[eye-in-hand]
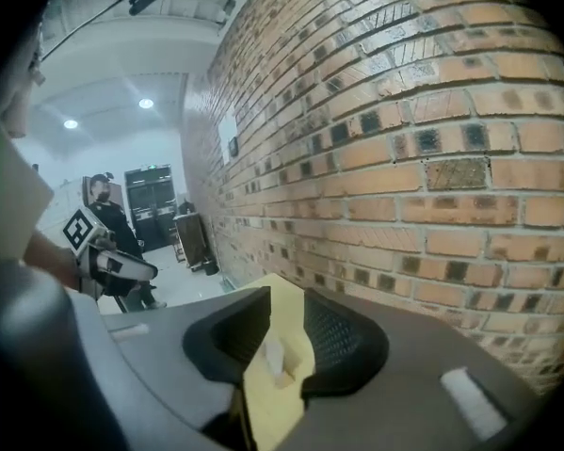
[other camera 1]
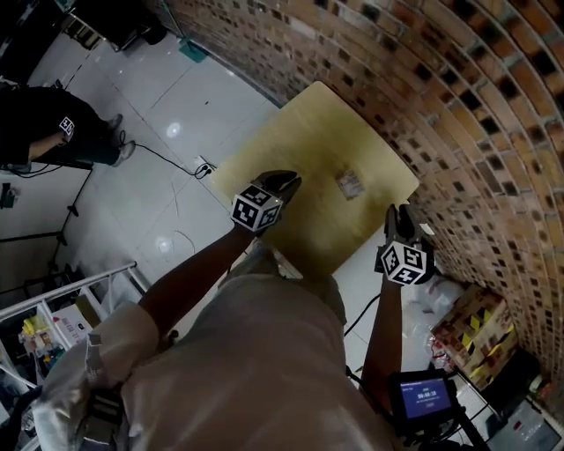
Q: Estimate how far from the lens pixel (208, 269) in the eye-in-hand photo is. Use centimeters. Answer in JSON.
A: {"estimate_cm": 229.7}
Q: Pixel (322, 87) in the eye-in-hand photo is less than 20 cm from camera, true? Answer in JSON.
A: {"estimate": false}
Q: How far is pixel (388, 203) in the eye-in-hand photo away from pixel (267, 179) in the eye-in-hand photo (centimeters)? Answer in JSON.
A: {"estimate_cm": 42.7}
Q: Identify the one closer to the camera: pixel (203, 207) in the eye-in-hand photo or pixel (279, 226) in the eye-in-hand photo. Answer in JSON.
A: {"estimate": "pixel (279, 226) in the eye-in-hand photo"}
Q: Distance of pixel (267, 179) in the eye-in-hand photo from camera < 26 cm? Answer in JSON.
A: {"estimate": false}
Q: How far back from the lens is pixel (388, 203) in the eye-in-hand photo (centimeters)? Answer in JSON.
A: {"estimate_cm": 24.5}
